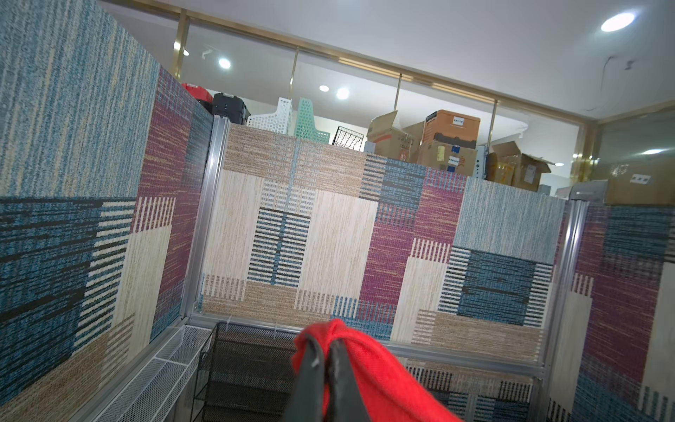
Input: In this picture, how far from the camera is the spot at (161, 180)?
Options: 1.467 m | 0.488 m | 0.846 m
Output: 0.488 m
Input: In this picture, how far from the camera is the spot at (123, 223)?
Options: 0.400 m | 0.272 m | 0.587 m
Output: 0.400 m
Input: In this picture, how far from the camera is the spot at (137, 158)?
Options: 0.653 m | 0.157 m | 0.252 m | 0.406 m
Output: 0.406 m
